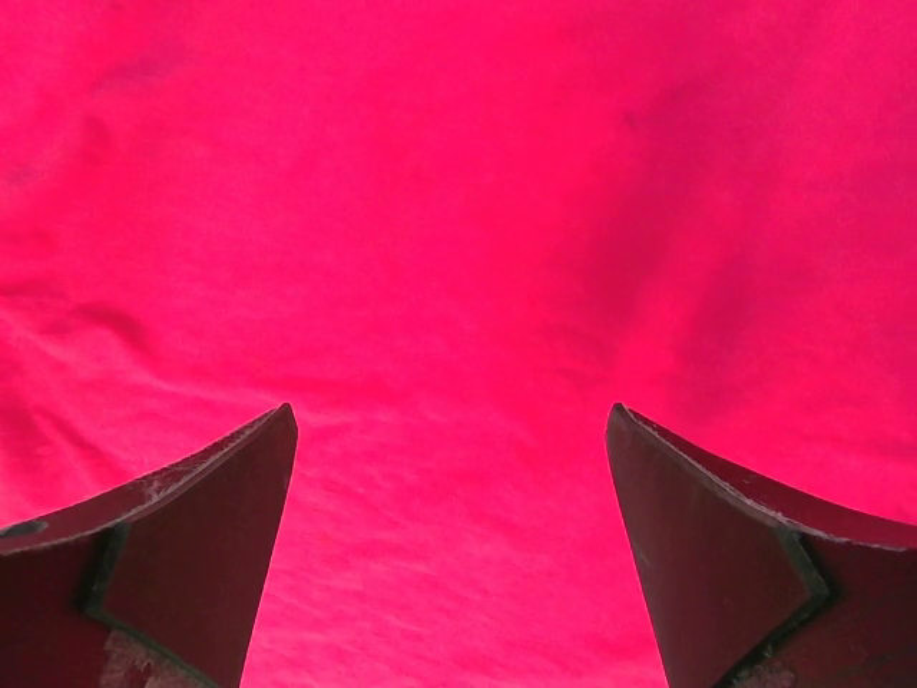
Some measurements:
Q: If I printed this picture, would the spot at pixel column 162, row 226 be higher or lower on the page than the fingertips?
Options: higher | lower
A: higher
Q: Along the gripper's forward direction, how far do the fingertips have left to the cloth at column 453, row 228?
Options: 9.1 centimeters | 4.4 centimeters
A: 9.1 centimeters
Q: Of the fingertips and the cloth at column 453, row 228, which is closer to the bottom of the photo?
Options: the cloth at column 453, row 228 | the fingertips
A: the fingertips
